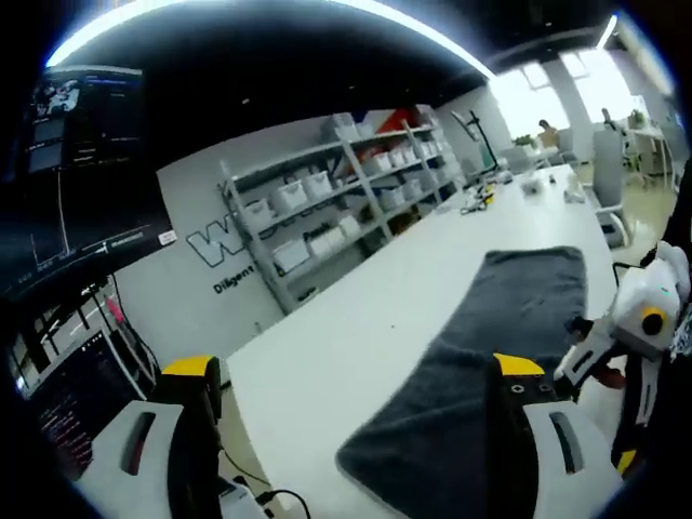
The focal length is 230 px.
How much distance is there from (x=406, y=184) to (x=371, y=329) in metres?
3.273

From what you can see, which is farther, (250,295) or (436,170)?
(436,170)

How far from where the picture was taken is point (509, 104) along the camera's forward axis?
3672 millimetres

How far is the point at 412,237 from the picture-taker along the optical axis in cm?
131.5

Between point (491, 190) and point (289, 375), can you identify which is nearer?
point (289, 375)

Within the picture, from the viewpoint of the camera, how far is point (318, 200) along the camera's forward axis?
2.299 m

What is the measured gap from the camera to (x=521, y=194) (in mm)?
1078

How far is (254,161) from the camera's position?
2592mm

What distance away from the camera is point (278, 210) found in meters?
2.270

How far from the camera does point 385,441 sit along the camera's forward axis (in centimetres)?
28.2

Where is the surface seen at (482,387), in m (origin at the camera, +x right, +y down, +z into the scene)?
(0.221, 0.216, 0.293)

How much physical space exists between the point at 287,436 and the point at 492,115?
22.031 ft

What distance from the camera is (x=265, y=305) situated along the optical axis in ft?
8.280

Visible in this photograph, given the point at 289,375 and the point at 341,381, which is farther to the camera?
the point at 289,375

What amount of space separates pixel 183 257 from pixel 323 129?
97.51 inches

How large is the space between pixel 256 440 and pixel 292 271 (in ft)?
6.423

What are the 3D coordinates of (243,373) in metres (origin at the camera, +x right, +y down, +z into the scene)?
(-0.380, 0.411, 0.684)
